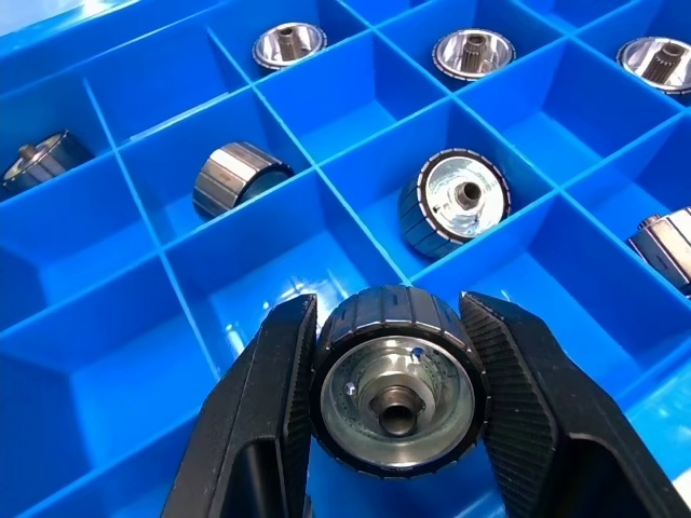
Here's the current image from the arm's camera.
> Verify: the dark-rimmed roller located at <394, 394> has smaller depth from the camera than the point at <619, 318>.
Yes
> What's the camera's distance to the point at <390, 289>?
9.2 cm
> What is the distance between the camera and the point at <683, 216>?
12.9 cm
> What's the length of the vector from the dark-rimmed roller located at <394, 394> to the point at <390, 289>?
2.4 cm
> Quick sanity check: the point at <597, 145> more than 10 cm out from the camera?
Yes
